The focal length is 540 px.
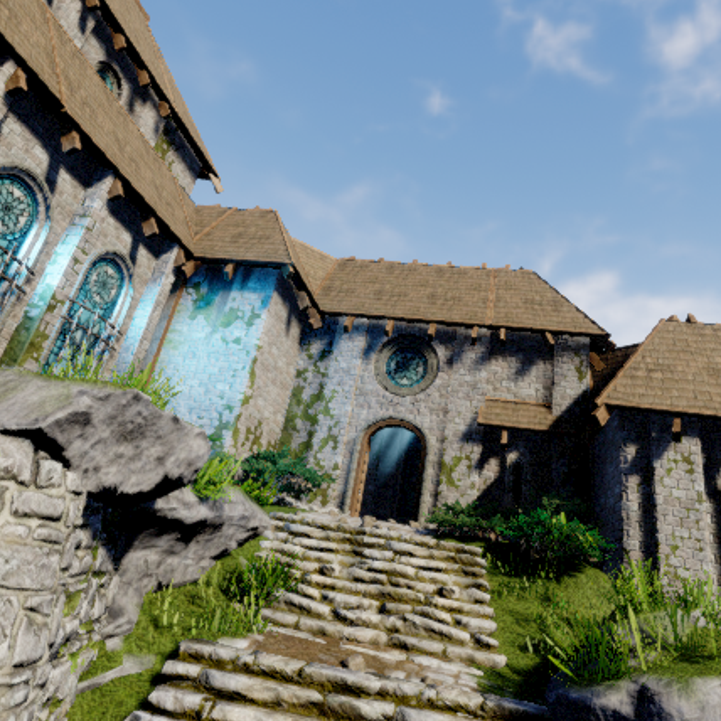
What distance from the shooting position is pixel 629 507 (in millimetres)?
11443

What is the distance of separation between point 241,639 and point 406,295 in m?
11.9

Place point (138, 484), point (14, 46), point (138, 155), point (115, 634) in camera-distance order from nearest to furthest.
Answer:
point (138, 484) < point (115, 634) < point (14, 46) < point (138, 155)

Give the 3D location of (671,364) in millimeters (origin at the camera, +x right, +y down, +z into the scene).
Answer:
(7517, 49, 12714)

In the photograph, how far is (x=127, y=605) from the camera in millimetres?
7979

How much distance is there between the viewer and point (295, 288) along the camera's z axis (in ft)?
53.9

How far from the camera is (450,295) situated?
1767 cm

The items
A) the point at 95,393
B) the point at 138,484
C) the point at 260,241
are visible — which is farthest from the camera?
the point at 260,241

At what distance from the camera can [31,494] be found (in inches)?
196

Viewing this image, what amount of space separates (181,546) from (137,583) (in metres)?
0.73

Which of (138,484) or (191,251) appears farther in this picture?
(191,251)

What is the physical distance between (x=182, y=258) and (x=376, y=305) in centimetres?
609

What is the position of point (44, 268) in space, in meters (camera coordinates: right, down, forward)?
(-6.47, -1.96, 11.30)

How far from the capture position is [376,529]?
1171 cm

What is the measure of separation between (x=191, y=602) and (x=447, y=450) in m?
8.32

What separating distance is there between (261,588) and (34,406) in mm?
5672

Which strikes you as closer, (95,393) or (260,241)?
(95,393)

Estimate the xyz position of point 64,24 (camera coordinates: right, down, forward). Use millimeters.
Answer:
(-7948, -9095, 13978)

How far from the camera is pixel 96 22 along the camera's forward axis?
49.9 ft

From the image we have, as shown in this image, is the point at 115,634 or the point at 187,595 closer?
the point at 115,634

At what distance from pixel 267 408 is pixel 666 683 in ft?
37.5

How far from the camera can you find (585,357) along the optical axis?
15.5m

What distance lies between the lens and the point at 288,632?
8.66 meters
